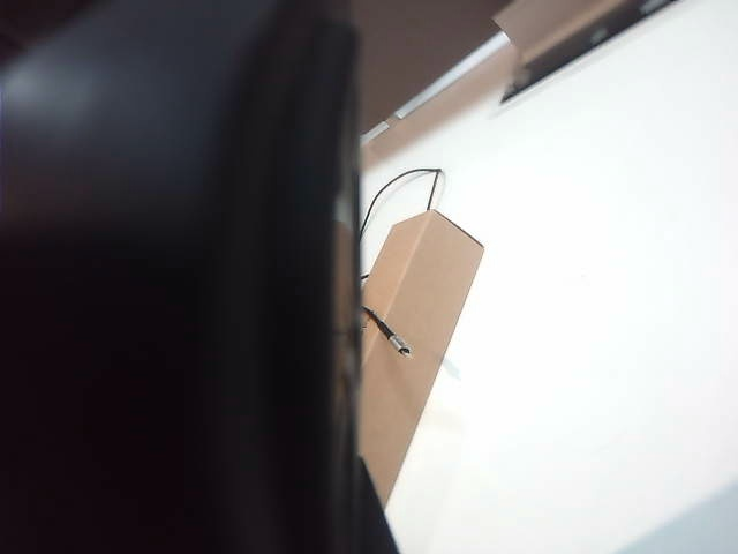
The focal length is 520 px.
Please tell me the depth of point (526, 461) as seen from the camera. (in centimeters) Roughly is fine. approximately 32 centimeters
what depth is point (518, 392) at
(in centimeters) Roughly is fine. approximately 35 centimeters
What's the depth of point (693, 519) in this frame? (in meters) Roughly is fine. approximately 0.23 meters
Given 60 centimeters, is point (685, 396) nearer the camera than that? yes
